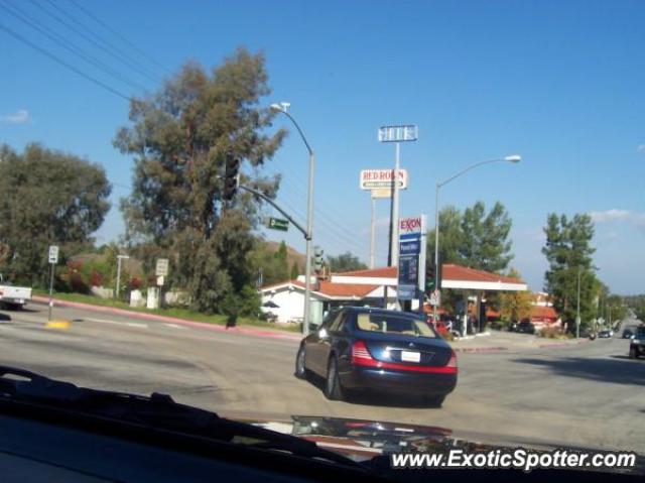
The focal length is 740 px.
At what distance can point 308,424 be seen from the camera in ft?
14.4

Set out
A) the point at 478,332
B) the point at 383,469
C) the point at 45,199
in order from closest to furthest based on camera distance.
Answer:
the point at 383,469
the point at 45,199
the point at 478,332

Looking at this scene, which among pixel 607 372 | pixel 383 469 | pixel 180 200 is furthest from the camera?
pixel 180 200

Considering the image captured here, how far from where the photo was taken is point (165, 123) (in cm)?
4294

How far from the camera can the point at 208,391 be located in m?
11.9

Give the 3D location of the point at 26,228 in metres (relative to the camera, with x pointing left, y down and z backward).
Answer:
(20.65, -0.91, -51.34)

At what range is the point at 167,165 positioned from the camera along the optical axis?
1710 inches

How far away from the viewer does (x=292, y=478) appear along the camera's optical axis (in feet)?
8.10

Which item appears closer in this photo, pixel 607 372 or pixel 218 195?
pixel 607 372

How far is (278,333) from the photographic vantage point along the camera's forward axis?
36.5 meters

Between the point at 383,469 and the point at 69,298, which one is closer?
the point at 383,469

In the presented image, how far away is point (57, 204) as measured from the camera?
52688 millimetres

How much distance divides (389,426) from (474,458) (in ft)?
5.42

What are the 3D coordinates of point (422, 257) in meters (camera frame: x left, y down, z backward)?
(-4.84, 0.78, -35.53)

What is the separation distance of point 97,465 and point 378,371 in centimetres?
842

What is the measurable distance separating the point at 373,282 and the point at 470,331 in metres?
13.9

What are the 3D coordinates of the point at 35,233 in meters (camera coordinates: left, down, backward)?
(20.27, -0.57, -52.00)

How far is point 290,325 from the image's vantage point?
46.2 metres

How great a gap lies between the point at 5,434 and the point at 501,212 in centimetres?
7949

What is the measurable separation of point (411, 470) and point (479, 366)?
2075 cm

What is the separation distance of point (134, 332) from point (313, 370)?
1390 cm

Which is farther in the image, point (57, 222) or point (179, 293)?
point (57, 222)

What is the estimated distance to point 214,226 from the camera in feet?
142
